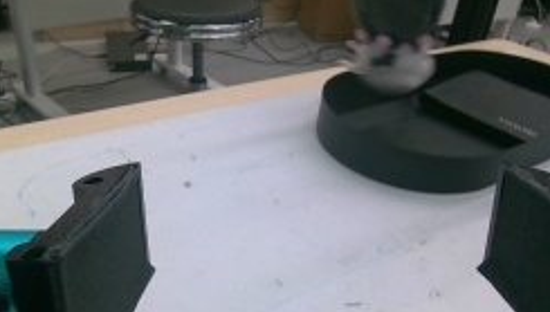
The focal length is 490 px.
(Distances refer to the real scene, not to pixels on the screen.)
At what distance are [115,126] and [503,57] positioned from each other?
401mm

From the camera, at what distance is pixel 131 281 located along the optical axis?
0.305 feet

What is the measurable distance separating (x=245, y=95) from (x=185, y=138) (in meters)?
0.106

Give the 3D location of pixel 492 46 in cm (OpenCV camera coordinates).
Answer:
(31.8, -16.0, 72.3)

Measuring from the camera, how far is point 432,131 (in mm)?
414

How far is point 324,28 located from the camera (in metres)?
2.551

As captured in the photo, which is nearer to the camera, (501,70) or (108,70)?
(501,70)

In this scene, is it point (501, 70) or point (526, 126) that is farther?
point (501, 70)

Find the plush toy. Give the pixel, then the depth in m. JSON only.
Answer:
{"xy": [398, 5], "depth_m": 0.359}

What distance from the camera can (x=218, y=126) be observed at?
1.260ft

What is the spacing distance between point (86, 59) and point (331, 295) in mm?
2089

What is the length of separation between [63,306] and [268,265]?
0.617 feet

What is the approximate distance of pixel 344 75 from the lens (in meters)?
0.418

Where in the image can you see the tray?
[427, 144]

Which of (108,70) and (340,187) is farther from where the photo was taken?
(108,70)

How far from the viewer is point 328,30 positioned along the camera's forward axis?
100.97 inches

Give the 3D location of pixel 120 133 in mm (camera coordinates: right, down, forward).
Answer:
(-115, -16, 362)

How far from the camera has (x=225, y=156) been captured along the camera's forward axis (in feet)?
1.136

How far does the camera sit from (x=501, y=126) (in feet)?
1.326
